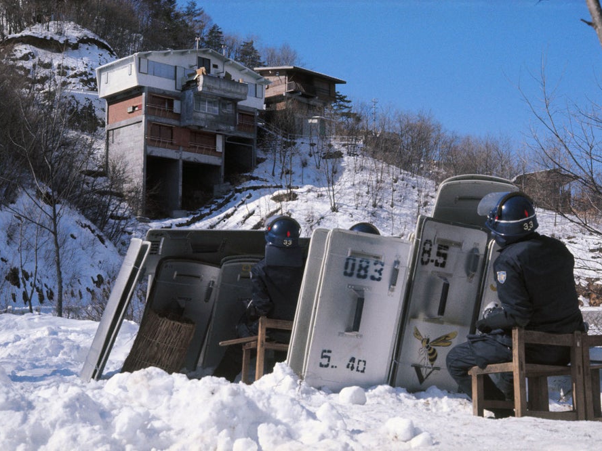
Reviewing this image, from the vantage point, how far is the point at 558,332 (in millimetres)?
6144

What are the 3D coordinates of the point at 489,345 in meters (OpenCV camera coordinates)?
(1.69, 1.08, 6.26)

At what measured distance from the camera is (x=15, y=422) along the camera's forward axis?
4730mm

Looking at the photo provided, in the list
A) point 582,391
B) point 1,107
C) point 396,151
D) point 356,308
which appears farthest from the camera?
point 396,151

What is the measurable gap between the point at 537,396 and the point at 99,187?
143 feet

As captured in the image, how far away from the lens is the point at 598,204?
11.8m

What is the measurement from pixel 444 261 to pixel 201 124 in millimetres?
48042

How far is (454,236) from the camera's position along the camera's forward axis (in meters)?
7.84

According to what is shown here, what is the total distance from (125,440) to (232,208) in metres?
46.9

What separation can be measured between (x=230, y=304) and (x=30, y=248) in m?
21.6

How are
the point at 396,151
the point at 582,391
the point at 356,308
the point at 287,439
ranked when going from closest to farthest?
the point at 287,439, the point at 582,391, the point at 356,308, the point at 396,151

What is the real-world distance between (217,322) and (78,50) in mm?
63570

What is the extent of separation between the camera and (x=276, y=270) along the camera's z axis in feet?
27.3

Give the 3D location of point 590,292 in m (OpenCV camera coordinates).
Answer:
(5.17, 1.20, 12.53)

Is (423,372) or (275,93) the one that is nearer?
(423,372)

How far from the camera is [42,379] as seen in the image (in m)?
8.77

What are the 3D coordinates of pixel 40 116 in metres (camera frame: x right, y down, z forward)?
(-12.42, -5.22, 32.99)

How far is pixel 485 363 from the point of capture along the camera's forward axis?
20.5ft

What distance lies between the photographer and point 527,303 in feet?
19.6

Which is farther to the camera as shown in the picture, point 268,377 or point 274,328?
point 274,328

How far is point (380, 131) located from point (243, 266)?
57.3m

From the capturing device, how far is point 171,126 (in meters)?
54.4
